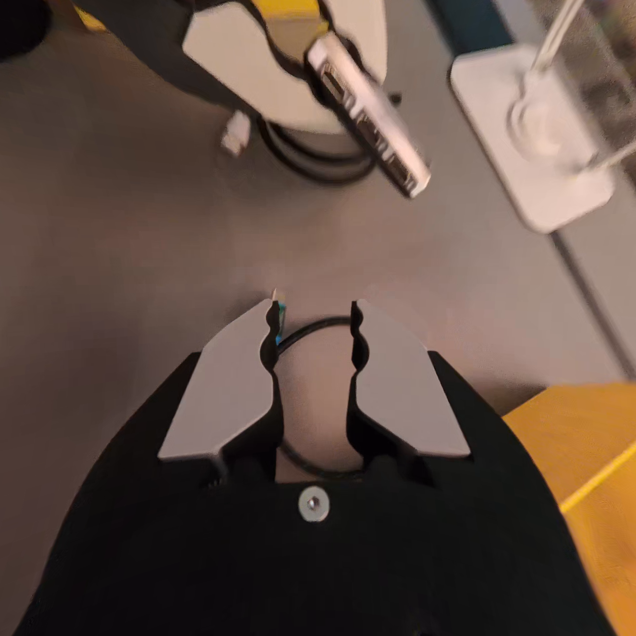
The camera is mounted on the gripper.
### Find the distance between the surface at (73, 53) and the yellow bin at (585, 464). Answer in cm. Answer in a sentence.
The segment joining the surface at (73, 53) and the yellow bin at (585, 464) has a length of 46.2 cm.

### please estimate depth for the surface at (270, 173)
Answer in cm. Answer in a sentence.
In camera coordinates, the surface at (270, 173) has a depth of 23.9 cm.

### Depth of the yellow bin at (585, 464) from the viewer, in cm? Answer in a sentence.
From the viewpoint of this photo, the yellow bin at (585, 464) is 15.3 cm away.

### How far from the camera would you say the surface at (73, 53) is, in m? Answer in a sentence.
The estimated depth of the surface at (73, 53) from the camera is 0.214 m.

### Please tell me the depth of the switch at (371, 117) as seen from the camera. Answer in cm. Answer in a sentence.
The depth of the switch at (371, 117) is 13.5 cm.

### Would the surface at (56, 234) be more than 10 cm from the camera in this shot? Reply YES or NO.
YES

